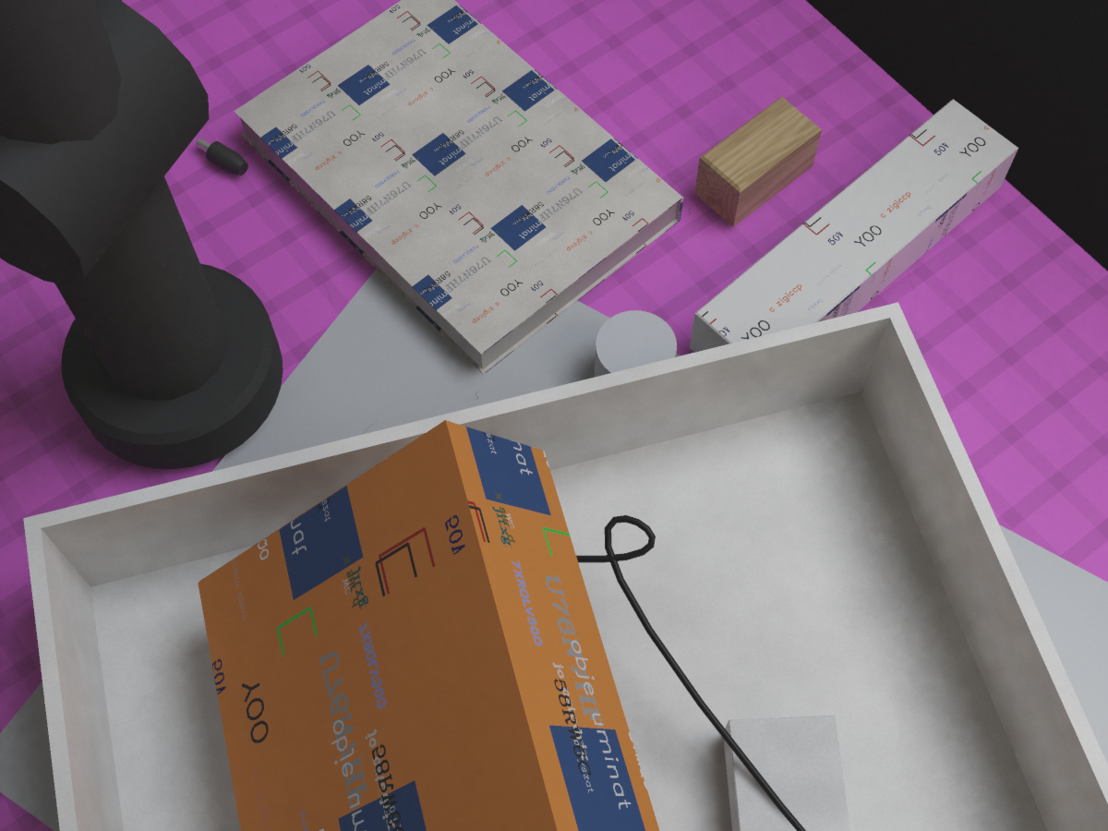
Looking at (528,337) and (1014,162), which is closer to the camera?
(528,337)

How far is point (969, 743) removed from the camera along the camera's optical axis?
0.64 metres

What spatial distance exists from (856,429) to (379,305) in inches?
9.93

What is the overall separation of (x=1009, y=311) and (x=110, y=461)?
0.47 meters

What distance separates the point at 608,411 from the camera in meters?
0.66

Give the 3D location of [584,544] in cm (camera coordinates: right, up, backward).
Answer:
(1.4, -6.1, -68.1)

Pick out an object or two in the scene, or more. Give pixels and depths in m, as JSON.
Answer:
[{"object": "plug", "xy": [223, 157], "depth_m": 0.777}]

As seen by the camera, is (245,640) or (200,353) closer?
(245,640)

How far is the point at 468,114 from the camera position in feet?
2.55

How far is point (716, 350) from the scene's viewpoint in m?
0.65

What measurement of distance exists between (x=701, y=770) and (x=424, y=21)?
440 millimetres

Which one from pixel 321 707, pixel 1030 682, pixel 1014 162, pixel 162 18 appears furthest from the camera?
pixel 1014 162

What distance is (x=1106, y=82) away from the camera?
86.6cm

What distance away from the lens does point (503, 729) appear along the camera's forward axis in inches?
19.83

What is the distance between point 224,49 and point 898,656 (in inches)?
19.89

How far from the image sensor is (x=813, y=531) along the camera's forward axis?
26.92 inches

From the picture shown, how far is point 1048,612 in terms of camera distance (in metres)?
0.67

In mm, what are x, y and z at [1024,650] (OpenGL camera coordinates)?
(196, -98, -596)
